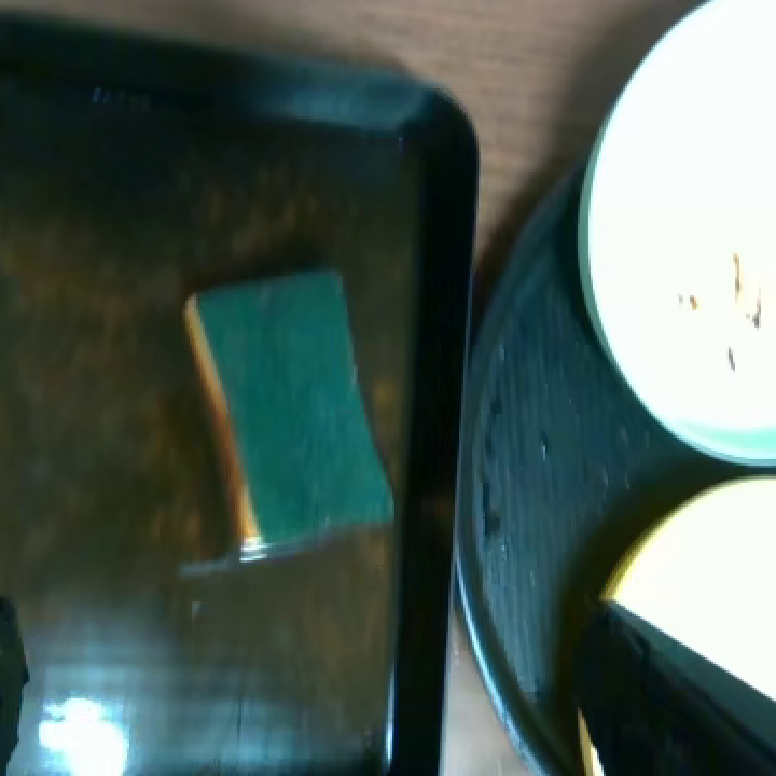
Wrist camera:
### When the rectangular black tray located at 134,171 is moved to the sponge, does it go right or left in the photo?
Right

### Moving the gripper 30 centimeters ahead, are its fingertips carried past the sponge?
Yes

### Does a forward translation of 48 centimeters leave the gripper's fingertips short of the point level with the rectangular black tray located at 134,171?
No

